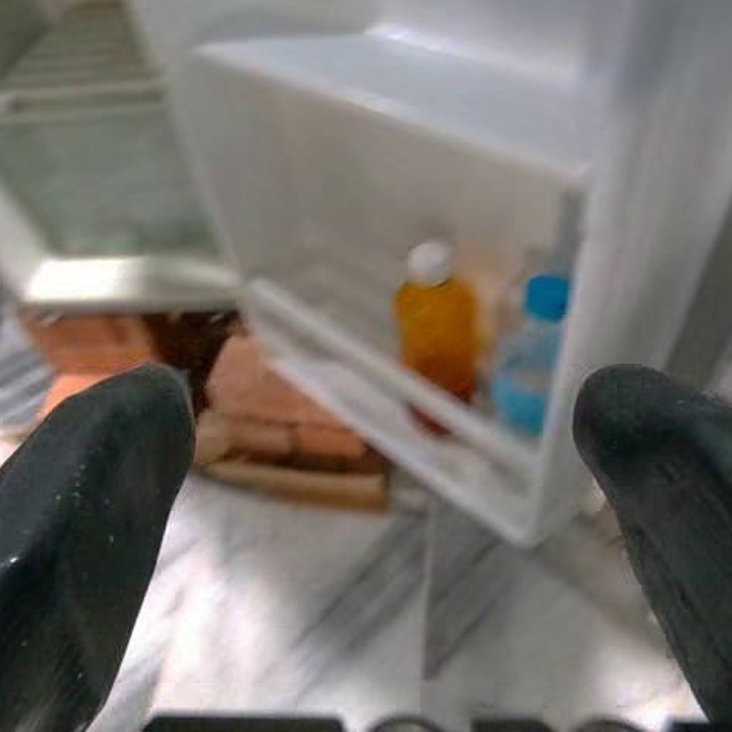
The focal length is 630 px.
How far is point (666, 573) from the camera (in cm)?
8.0
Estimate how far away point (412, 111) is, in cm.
32.0
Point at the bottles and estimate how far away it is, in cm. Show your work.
Location: (439, 324)
Endpoints: (398, 320), (474, 320)
Size in the image = 474 - 398 = 76 px
True size ≈ 5.8 cm
Depth = focal length × true size / size in the image = 630 × 5.8 / 76 = 48.1 cm
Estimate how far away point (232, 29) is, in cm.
40.8
